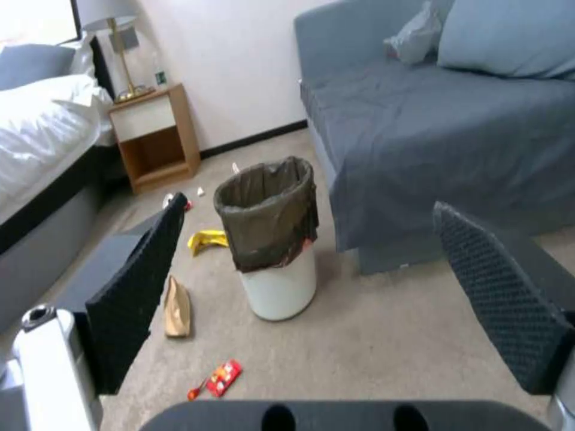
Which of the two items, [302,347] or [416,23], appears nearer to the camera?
[302,347]

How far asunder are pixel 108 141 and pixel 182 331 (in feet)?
4.344

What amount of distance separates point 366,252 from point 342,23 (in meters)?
1.334

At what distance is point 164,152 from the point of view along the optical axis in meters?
1.946

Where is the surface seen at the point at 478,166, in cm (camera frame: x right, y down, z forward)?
(43.1, -8.4, 66.0)

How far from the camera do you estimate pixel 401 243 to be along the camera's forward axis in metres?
0.754

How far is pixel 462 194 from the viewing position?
2.232 feet

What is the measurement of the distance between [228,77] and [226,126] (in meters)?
0.248

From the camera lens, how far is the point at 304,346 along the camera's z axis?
2.176 feet

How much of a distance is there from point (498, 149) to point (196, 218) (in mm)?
1137

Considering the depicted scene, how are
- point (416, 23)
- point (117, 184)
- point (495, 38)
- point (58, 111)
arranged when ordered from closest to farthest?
1. point (495, 38)
2. point (416, 23)
3. point (58, 111)
4. point (117, 184)

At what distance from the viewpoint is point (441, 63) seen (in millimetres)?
1089

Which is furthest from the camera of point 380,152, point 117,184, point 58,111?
point 117,184

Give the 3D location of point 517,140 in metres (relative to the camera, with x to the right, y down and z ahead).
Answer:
(0.514, -0.125, 0.649)

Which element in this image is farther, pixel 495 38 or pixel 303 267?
pixel 495 38

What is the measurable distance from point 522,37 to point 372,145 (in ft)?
1.595

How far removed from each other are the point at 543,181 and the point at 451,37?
0.538 metres

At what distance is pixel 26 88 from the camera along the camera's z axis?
1306 millimetres

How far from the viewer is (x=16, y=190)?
1.059 m

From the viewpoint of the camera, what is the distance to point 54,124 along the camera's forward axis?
4.214 ft

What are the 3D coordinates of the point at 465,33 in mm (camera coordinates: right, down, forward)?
(577, -446, 944)

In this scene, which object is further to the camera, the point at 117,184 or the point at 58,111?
the point at 117,184

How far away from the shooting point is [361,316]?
68.9 cm
